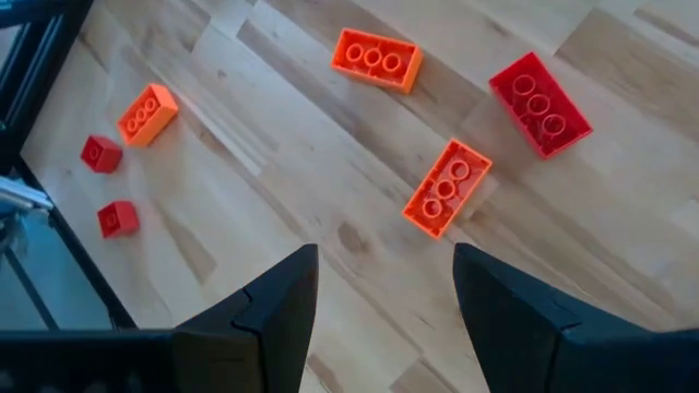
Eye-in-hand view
### Coming at the red block seen at x=552, y=123 from the side opposite the gripper: is that from the right or left in the image?
right

### Would pushing the orange block seen at x=379, y=59 to the right, as seen from the camera, move it toward the red block seen at x=552, y=123?
yes

